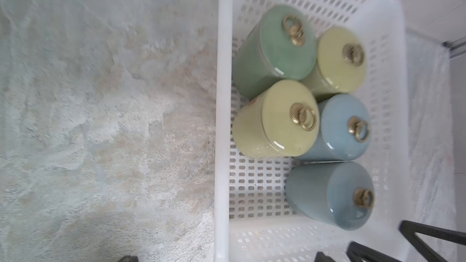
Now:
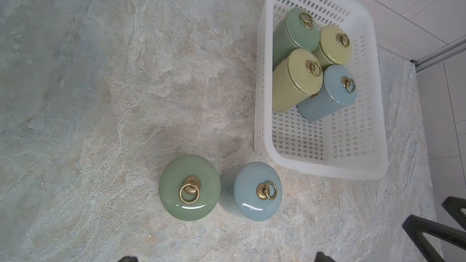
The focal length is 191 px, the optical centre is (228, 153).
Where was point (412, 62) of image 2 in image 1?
[445, 46]
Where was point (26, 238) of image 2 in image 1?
out of view
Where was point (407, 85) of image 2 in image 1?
[437, 83]
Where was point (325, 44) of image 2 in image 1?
[325, 63]
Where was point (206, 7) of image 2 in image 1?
[140, 5]
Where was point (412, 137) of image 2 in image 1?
[438, 153]
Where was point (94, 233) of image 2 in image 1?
out of view
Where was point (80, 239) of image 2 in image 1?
out of view
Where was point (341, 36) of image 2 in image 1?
[351, 49]
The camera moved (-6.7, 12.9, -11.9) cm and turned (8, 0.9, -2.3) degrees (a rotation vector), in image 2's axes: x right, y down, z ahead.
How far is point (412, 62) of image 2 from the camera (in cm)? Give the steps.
In image 1: (445, 46)
Lens distortion: small, but non-square pixels can throw off triangulation
Depth by eye ≈ 65.9 cm
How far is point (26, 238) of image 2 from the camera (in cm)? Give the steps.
In image 1: out of view, so can't triangulate
Depth by eye ≈ 24.0 cm
